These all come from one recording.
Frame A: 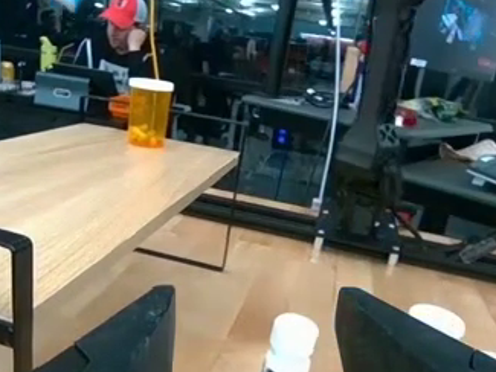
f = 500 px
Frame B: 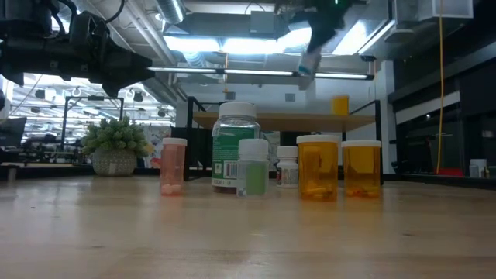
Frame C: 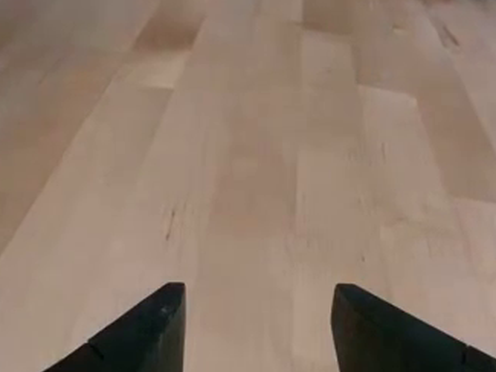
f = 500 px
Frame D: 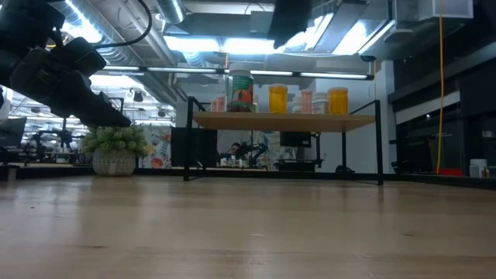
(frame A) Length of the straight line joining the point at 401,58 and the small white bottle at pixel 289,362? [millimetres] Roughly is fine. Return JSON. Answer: {"value_mm": 460}
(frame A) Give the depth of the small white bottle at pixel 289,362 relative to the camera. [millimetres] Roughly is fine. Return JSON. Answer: {"value_mm": 360}
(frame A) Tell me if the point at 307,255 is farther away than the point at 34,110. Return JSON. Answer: {"value": false}
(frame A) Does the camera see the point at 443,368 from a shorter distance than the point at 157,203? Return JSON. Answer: {"value": true}
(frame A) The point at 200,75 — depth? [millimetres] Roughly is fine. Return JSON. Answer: {"value_mm": 3169}
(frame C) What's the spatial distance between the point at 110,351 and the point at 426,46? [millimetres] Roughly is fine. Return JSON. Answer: {"value_mm": 497}
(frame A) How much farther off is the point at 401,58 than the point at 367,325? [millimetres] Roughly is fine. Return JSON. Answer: {"value_mm": 582}
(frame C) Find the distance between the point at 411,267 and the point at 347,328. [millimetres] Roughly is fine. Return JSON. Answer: {"value_mm": 182}
